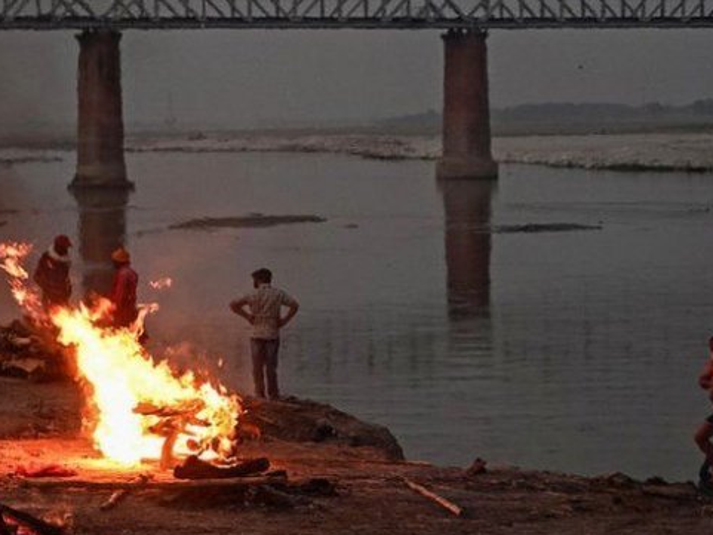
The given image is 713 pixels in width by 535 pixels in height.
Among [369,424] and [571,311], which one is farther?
[571,311]

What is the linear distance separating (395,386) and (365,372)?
1.82 metres

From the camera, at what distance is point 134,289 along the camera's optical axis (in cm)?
2200

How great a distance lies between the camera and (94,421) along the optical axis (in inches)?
808

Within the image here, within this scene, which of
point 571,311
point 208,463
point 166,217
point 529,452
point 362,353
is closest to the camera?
point 208,463

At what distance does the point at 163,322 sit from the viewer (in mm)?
38082

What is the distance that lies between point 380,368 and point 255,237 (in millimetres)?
34132

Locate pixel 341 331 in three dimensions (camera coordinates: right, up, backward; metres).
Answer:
(-0.28, -1.20, -37.08)

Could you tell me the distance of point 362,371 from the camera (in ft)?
100

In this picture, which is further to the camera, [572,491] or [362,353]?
[362,353]

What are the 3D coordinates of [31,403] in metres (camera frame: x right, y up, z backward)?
(-3.76, -1.58, -22.64)

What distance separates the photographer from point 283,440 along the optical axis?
68.3ft

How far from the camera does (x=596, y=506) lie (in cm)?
1649

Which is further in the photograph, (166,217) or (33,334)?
(166,217)

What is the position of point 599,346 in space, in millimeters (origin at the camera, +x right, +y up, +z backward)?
(4161, -1347, -33874)

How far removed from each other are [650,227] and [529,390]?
1620 inches

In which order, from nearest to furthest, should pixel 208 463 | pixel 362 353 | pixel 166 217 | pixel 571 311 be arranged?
pixel 208 463
pixel 362 353
pixel 571 311
pixel 166 217

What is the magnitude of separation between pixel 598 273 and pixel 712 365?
30.2 metres

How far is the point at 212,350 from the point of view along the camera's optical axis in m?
33.0

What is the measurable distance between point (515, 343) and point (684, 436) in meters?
11.0

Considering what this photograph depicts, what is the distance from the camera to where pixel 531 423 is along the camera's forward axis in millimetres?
24834

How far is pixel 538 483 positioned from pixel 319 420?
15.5 ft

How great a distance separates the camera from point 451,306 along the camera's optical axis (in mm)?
41631
